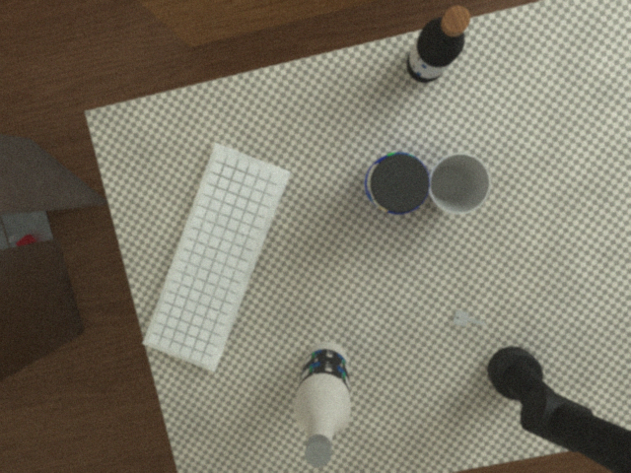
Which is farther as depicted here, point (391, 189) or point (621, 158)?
point (621, 158)

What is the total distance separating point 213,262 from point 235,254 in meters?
0.039

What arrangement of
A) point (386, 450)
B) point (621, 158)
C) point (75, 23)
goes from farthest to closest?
point (75, 23) > point (386, 450) > point (621, 158)

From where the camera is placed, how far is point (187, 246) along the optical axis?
87.3cm

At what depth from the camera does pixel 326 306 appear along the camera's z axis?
2.916 ft

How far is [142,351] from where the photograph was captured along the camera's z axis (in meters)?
1.903

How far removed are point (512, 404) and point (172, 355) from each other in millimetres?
573

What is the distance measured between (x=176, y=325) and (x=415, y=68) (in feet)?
1.827

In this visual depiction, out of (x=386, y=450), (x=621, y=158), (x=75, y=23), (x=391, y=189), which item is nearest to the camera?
(x=391, y=189)

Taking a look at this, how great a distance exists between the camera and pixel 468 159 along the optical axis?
30.57 inches

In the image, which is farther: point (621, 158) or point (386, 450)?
point (386, 450)

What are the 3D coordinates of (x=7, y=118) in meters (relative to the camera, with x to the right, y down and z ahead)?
(-1.061, -0.406, 1.841)

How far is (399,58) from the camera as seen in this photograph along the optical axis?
2.765ft

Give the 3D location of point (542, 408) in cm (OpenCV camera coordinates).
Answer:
(28.8, 21.8, 67.7)

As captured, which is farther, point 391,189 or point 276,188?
point 276,188

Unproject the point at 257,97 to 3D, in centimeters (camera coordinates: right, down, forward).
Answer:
(-9.3, -22.4, 85.9)

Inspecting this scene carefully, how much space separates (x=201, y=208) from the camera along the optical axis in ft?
2.838

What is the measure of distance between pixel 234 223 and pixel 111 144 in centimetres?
24.1

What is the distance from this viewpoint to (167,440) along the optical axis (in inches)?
76.08

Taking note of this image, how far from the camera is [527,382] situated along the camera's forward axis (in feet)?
2.529

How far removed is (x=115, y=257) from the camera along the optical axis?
187.3cm

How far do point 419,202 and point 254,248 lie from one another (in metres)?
0.290

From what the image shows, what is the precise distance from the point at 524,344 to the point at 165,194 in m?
0.640
